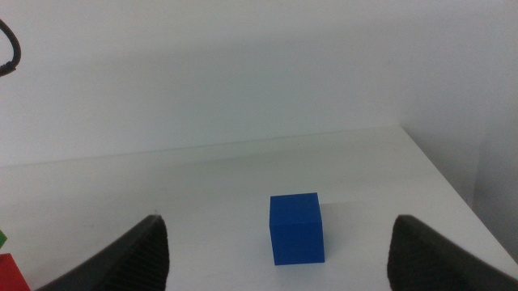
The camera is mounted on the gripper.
In the gripper's forward direction, the gap from the tips to the blue cube near (295, 229) measures 0.193 m.
The lateral shift required before the jaws line up with the blue cube near (295, 229) is 0.027 m to the right.
